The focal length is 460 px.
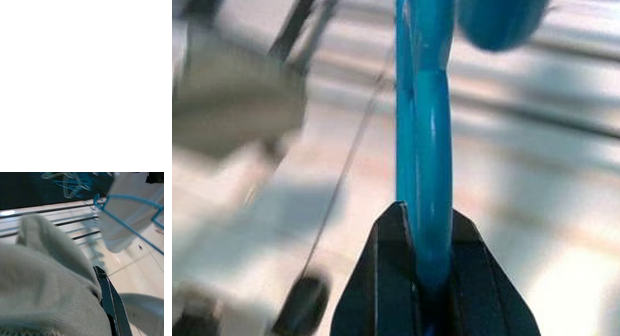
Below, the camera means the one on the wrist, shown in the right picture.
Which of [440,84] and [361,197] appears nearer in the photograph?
[440,84]

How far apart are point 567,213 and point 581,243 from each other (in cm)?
4.8

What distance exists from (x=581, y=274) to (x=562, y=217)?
0.08 meters

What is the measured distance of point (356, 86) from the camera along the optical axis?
83.6cm

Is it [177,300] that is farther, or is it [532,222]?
[532,222]

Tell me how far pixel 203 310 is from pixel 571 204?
1.714ft

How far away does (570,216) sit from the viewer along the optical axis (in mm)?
688

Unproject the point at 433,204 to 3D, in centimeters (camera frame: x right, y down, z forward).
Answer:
(0.6, 0.6, 7.2)

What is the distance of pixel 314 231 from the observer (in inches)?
31.06

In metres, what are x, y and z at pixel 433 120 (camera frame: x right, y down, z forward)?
(0.006, -0.008, 0.076)

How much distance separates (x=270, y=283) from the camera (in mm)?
781

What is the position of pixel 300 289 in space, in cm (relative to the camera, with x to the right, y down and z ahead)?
(-15.0, 18.8, 71.5)

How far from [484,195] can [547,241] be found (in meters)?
0.12

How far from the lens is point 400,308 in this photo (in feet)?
0.22

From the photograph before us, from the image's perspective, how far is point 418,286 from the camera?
7.3cm

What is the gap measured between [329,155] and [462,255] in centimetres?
74.8

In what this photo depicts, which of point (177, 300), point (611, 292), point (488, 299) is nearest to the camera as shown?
point (488, 299)

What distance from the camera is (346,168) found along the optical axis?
2.627 feet

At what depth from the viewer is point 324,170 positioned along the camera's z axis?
31.84 inches

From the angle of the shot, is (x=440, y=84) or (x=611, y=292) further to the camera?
(x=611, y=292)

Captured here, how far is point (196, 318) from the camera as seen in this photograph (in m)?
0.44

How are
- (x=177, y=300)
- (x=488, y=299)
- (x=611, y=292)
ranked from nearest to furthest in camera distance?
(x=488, y=299) < (x=177, y=300) < (x=611, y=292)

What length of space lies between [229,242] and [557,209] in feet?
1.85
